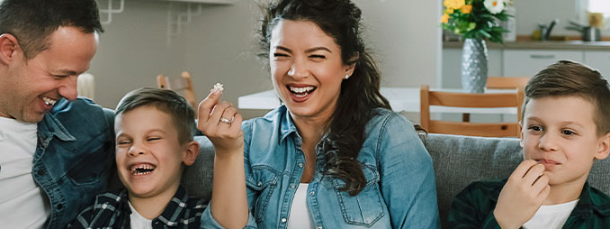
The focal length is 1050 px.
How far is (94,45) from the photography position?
1.98 meters

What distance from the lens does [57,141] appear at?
1.98 meters

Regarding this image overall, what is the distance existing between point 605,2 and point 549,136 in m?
5.55

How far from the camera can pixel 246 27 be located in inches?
202

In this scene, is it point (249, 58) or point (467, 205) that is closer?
point (467, 205)

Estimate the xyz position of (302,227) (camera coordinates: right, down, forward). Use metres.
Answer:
(0.00, 0.20, 1.88)

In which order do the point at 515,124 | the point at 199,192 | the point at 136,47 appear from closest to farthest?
the point at 199,192 → the point at 515,124 → the point at 136,47

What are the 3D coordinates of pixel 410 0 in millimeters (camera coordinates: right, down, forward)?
(514, -552, 5057)

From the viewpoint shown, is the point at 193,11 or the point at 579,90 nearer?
the point at 579,90

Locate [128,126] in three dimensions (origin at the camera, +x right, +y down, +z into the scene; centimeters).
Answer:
(-31, 2, 191)

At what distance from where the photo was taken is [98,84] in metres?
4.37

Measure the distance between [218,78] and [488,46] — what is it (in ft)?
6.84

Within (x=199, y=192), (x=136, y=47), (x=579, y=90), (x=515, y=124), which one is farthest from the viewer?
(x=136, y=47)

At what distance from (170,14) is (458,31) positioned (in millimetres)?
1578

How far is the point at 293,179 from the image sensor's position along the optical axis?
6.21ft

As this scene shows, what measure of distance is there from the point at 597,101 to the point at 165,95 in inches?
30.8

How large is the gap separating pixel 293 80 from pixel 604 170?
0.59 metres

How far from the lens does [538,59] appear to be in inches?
255

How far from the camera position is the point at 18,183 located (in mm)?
1970

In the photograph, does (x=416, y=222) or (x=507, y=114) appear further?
(x=507, y=114)

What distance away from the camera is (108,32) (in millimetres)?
4430

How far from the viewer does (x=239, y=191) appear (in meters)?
1.82

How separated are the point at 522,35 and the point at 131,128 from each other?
5.40 m
